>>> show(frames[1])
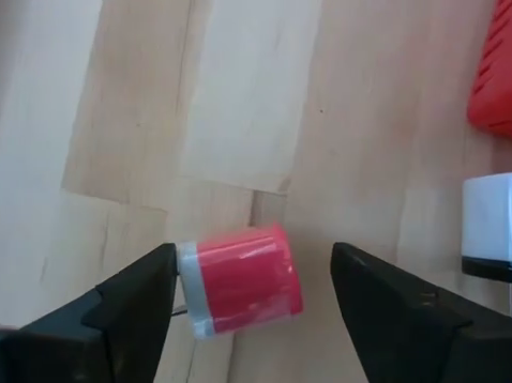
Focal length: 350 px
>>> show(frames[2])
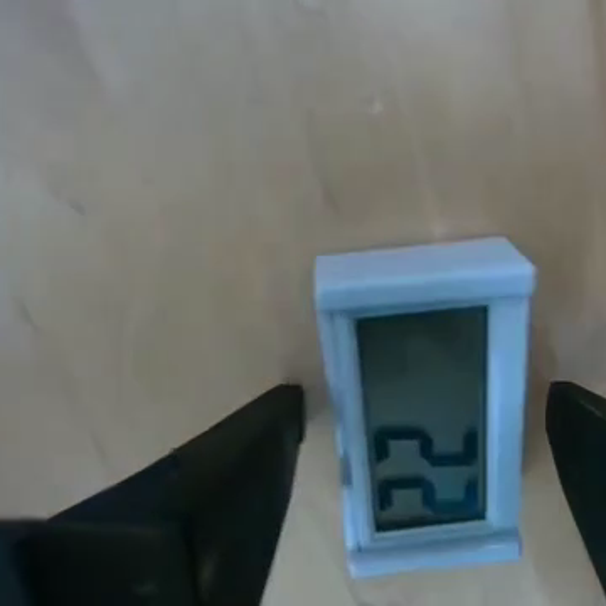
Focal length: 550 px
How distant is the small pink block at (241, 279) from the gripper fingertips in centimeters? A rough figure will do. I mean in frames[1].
The gap from the gripper tips to the small pink block at (241, 279) is around 1 centimetre.

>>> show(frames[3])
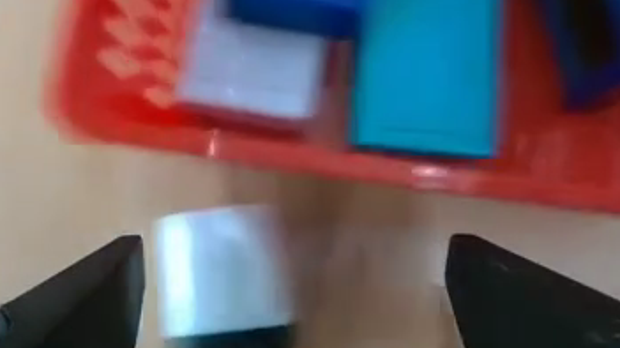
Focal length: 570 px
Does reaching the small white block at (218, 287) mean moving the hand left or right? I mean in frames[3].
The small white block at (218, 287) is positioned to the gripper's left.

